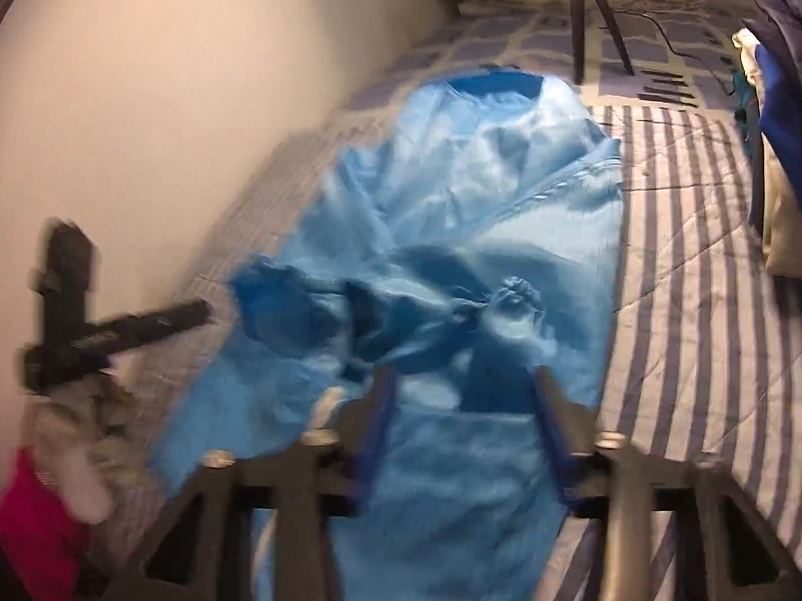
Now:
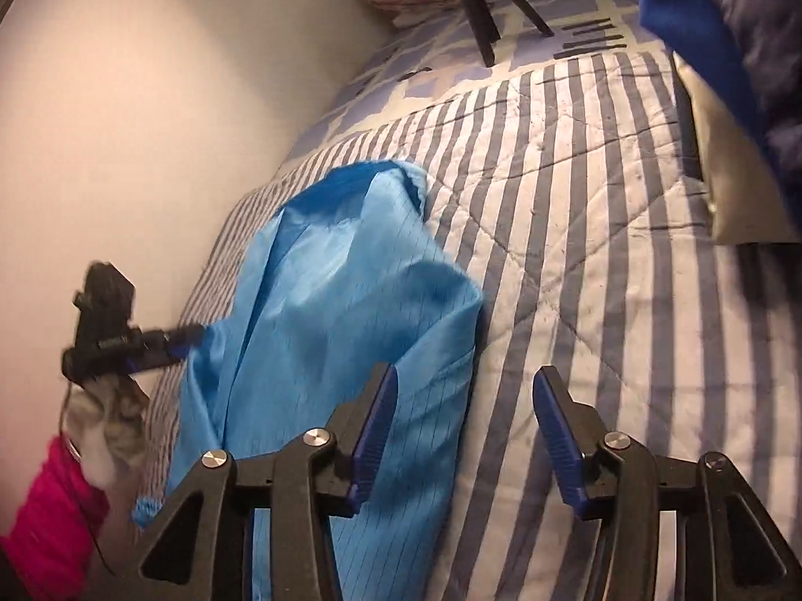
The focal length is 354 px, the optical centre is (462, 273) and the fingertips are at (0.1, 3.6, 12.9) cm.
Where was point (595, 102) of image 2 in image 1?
[684, 151]
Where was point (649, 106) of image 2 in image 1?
[721, 167]
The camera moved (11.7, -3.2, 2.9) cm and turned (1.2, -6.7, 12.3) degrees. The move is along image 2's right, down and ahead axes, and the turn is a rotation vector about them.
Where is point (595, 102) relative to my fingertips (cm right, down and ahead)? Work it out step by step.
In image 1: (684, 151)
Lens distortion: too large to triangulate
Estimated depth ≈ 22.6 cm
Right of the camera ≈ 9.9 cm
Down from the camera ≈ -12.7 cm
From the fingertips = (right, down, depth) - fingertips = (9.9, -12.7, 22.6) - (0.1, 3.6, 12.9) = (9.8, -16.3, 9.7) cm
Is that point where the fingertips would close? no
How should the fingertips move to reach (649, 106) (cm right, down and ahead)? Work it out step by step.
In image 1: (721, 167)
Lens distortion: too large to triangulate
Estimated depth ≈ 19.9 cm
Right of the camera ≈ 12.9 cm
Down from the camera ≈ -11.5 cm
From the fingertips = (right, down, depth) - fingertips = (12.9, -11.5, 19.9) - (0.1, 3.6, 12.9) = (12.8, -15.1, 7.0) cm
Is that point where the fingertips would close? no
